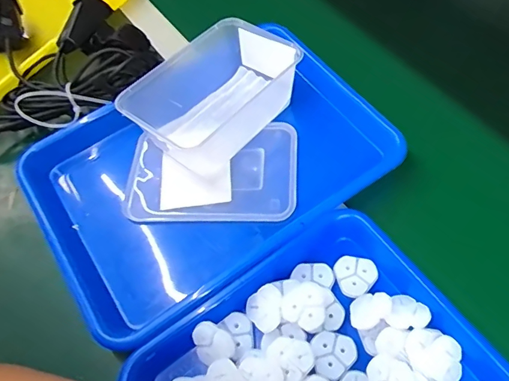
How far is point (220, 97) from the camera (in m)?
0.429
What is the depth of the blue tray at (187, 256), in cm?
44.8
